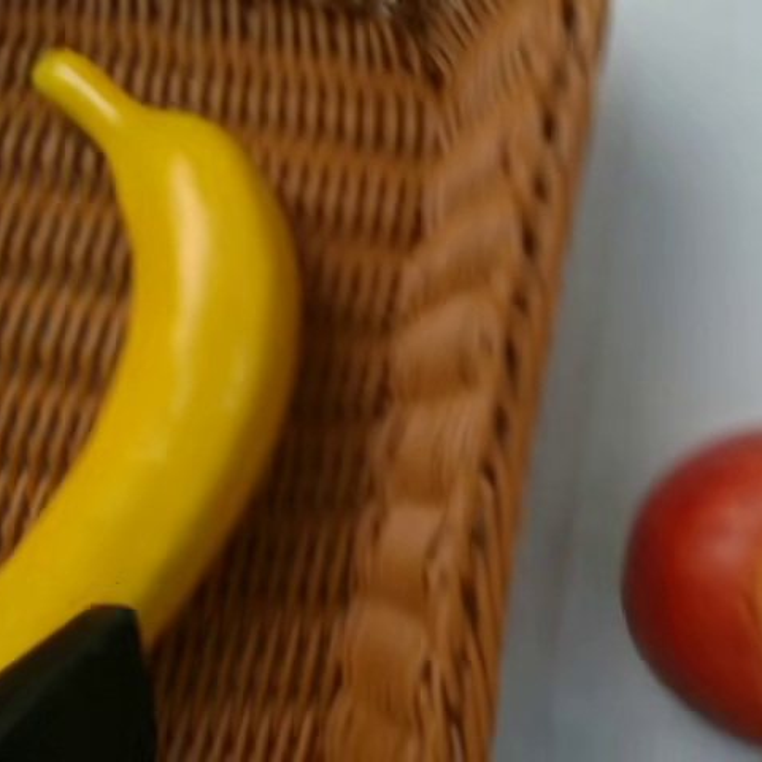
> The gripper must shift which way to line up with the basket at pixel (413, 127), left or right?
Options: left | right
left
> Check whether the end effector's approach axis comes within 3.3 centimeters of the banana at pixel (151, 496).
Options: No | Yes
No
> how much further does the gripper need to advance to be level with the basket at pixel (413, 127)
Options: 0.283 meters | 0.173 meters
0.173 meters
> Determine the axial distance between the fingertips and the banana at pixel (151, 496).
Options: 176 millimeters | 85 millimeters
85 millimeters
